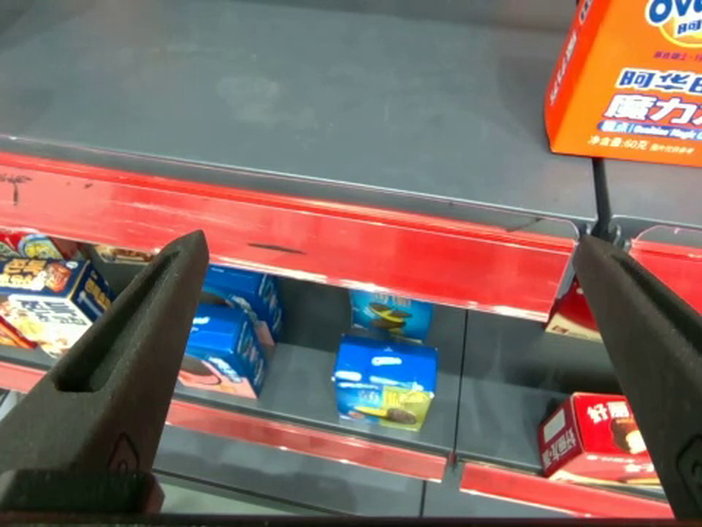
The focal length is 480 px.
> Which of the two, the spot at x=133, y=453 or the spot at x=183, y=98, is further from the camera?
the spot at x=183, y=98
> Which of the two, the spot at x=378, y=378 or the spot at x=645, y=66, is further from the camera?
the spot at x=378, y=378
> Which of the two, the spot at x=571, y=151 or the spot at x=361, y=400, is further from the camera?
the spot at x=361, y=400
> What's the depth to the spot at x=380, y=397 (inches)?
about 19.0 inches
> Say how far the spot at x=183, y=98 is from the spot at x=378, y=378. [inches]
about 12.3 inches
> What distance separates the spot at x=133, y=453 from the spot at x=380, y=397 (inches)?
about 16.5 inches
> How far is the spot at x=645, y=66 from the spot at x=361, y=400 (inches)?
about 15.9 inches
